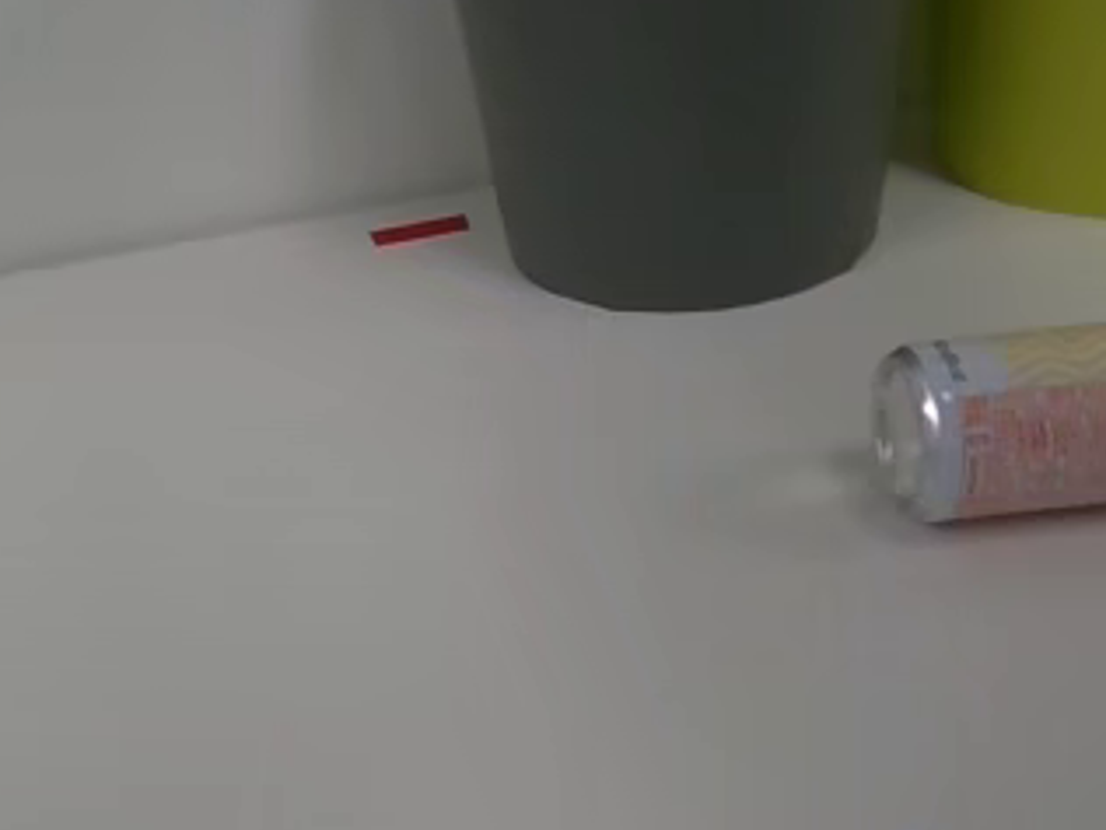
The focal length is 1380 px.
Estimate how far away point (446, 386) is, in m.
0.518
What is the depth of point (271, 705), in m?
0.381
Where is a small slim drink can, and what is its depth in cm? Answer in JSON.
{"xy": [1090, 411], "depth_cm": 37.5}
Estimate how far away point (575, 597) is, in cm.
40.4
